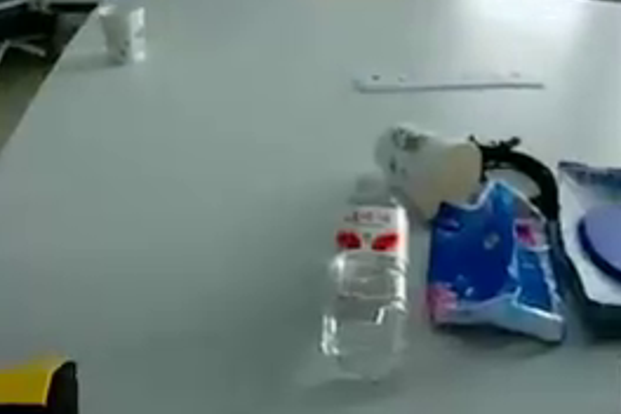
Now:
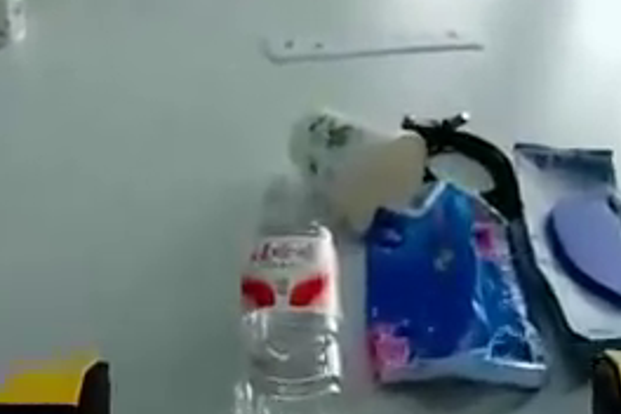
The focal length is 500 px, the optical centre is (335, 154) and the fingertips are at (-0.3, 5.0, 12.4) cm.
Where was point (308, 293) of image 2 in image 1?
[385, 242]
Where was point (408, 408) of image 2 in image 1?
[455, 345]
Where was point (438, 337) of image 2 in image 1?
[481, 291]
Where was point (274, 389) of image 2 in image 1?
[353, 316]
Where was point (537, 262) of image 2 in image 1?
[567, 251]
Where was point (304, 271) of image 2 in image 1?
[384, 229]
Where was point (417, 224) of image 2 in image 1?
[471, 216]
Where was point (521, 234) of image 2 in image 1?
[555, 229]
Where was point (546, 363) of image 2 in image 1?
[564, 318]
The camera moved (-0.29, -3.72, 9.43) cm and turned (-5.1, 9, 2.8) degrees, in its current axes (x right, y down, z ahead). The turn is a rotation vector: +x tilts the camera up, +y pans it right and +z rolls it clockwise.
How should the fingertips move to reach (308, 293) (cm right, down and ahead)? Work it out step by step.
Same point in image 1: (385, 242)
Lens distortion: small
With the camera's turn undone = (385, 242) rotated by (5.1, -9, -2.8) degrees = (309, 196)
Shift in y = 196 - 293 = -97 px
Pixels from centre = 196 - 154 = 42 px
Depth = (focal length * move down - pixels from centre * move ahead) / shift = (500 * (-3.72) - 42 * 9.43) / (-97) = (-1860 - 396.06) / (-97) = -2256.06 / (-97) = 23.3 cm
Right of the camera: about -1.3 cm
Down from the camera: about 6.7 cm
Offset = (right, down, depth) - fingertips = (-1.3, 6.7, 23.3) - (-0.3, 5.0, 12.4) = (-1.0, 1.7, 10.9) cm
Would the fingertips close on that exact spot? no
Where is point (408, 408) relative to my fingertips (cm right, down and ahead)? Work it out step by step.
Same point in image 1: (455, 345)
Lens distortion: too large to triangulate
Estimated depth: about 23.9 cm
Right of the camera: about 3.8 cm
Down from the camera: about 13.5 cm
Offset = (right, down, depth) - fingertips = (3.8, 13.5, 23.9) - (-0.3, 5.0, 12.4) = (4.1, 8.5, 11.5) cm
Would the fingertips close on that exact spot? no
